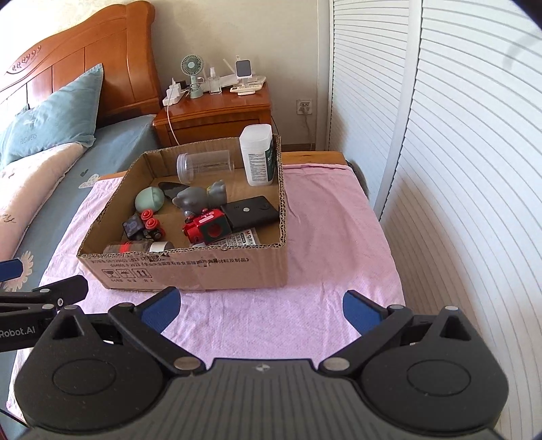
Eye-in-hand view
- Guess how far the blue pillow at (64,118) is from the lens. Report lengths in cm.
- 75.1 cm
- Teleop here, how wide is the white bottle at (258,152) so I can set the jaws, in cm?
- 5.1 cm
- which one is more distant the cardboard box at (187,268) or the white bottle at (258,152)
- the white bottle
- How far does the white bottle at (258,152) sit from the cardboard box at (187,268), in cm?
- 19.7 cm
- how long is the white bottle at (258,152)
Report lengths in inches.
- 3.9 in
